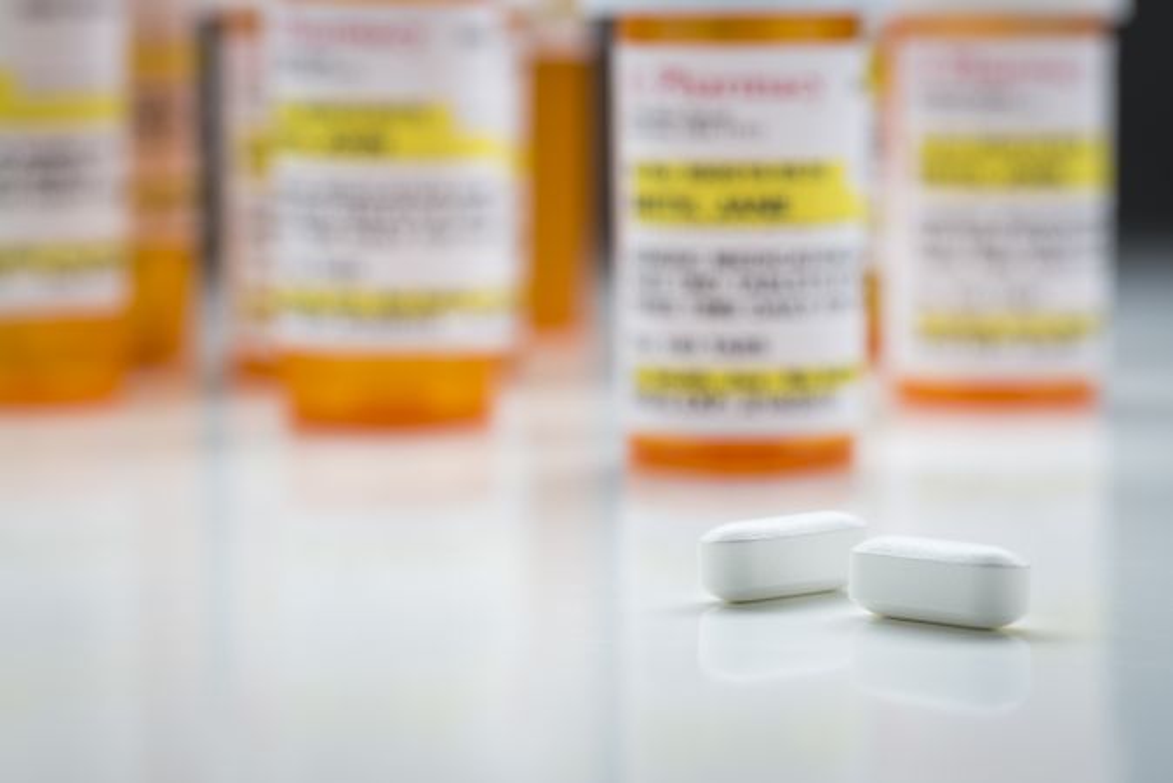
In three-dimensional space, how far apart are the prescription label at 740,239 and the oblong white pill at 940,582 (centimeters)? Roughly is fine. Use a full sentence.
The direct distance between the prescription label at 740,239 and the oblong white pill at 940,582 works out to 9 cm.
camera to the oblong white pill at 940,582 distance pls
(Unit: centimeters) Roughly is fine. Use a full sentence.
The distance between the lens and the oblong white pill at 940,582 is 35 cm.
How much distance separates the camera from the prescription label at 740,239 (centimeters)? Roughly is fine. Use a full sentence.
The prescription label at 740,239 sits 43 cm from the camera.
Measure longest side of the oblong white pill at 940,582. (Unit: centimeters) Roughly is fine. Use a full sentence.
The maximum extent of the oblong white pill at 940,582 is roughly 2 cm.
